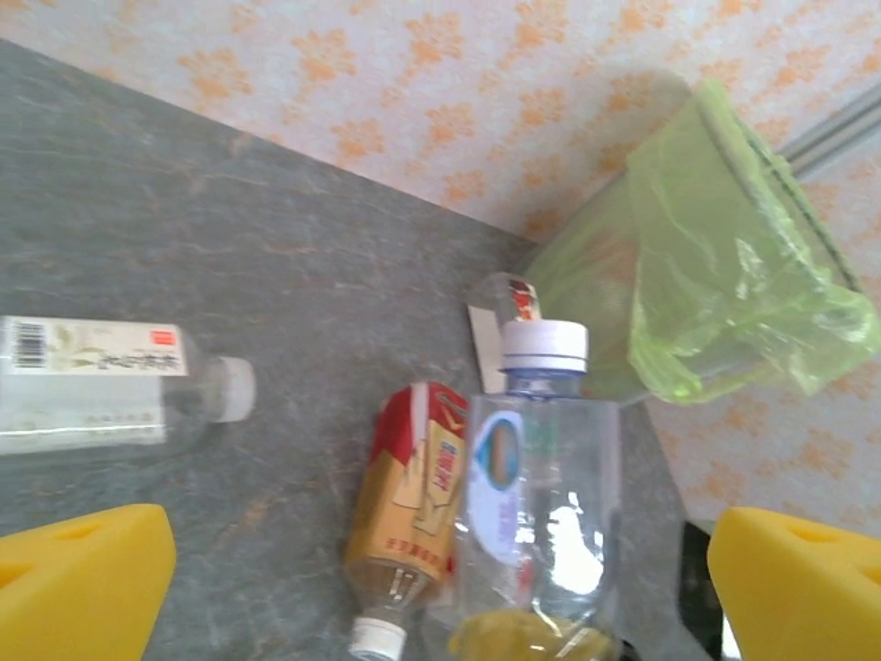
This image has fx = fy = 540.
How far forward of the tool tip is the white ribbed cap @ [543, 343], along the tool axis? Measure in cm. Roughly 10.6 centimeters
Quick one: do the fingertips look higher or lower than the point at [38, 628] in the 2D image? Higher
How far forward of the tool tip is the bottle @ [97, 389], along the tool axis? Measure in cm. Roughly 16.2 centimeters
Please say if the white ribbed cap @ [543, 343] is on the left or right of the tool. Right
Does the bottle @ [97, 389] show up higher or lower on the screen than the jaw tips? Higher
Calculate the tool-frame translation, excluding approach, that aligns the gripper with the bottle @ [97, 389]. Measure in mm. 175 millimeters to the left, then 73 millimeters down
